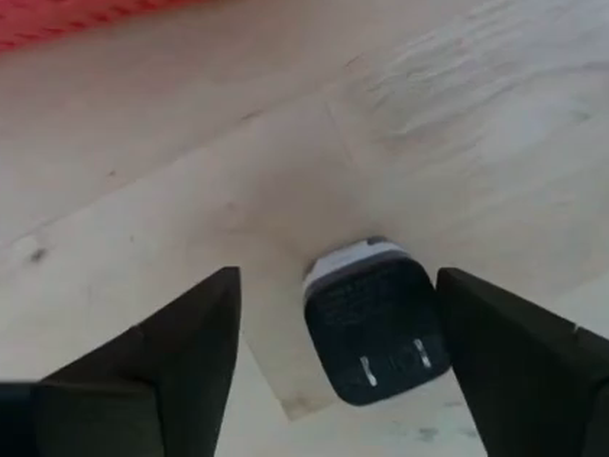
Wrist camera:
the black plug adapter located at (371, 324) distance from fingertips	1.3 centimeters.
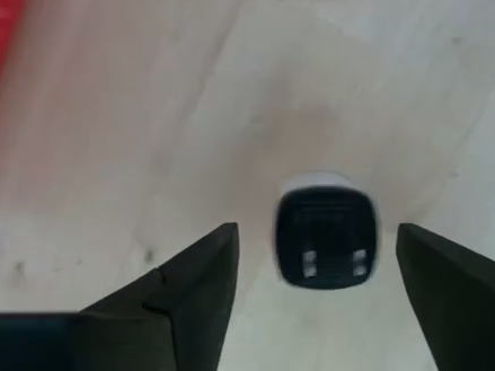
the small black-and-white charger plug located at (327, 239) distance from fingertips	0.3 centimeters.
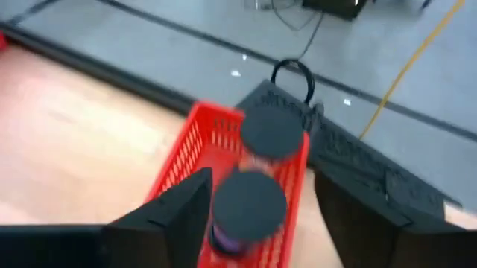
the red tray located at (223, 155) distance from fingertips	15.8 centimeters.
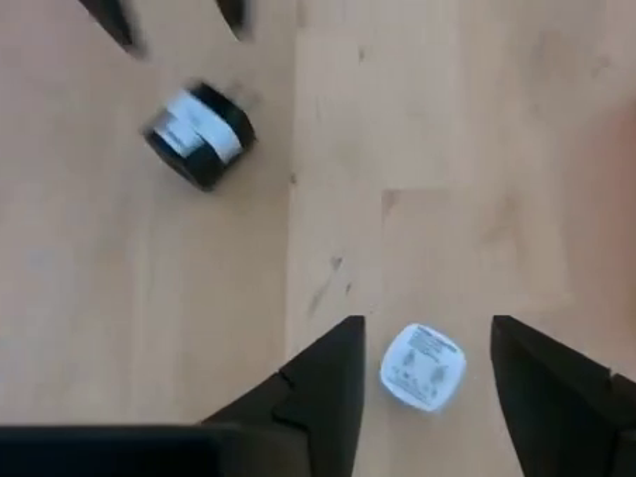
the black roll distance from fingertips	14.8 centimeters.
